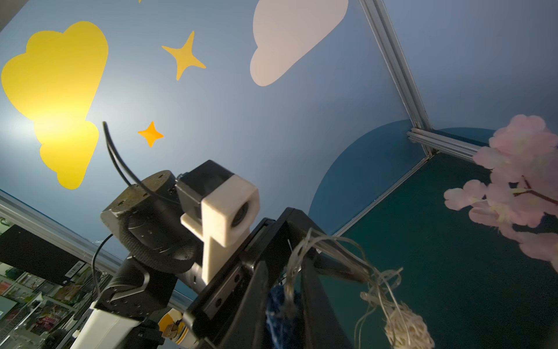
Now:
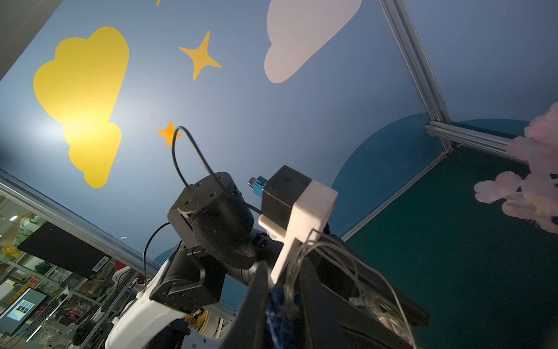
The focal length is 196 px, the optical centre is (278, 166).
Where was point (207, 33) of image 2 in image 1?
[191, 33]
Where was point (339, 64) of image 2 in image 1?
[324, 70]
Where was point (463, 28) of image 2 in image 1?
[441, 40]
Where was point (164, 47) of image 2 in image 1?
[146, 45]
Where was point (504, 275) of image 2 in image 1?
[476, 278]
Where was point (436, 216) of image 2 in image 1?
[416, 220]
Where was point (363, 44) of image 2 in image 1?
[347, 51]
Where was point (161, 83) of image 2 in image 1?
[142, 81]
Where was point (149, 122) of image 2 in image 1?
[129, 122]
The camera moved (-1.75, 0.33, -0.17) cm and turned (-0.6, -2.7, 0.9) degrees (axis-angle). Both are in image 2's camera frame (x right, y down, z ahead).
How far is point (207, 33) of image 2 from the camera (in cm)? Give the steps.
In image 1: (191, 33)
Lens distortion: small, but non-square pixels can throw off triangulation
Depth by eye ≈ 46.0 cm
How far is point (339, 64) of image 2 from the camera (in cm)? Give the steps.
In image 1: (324, 70)
Lens distortion: small, but non-square pixels can throw off triangulation
Depth by eye ≈ 52.3 cm
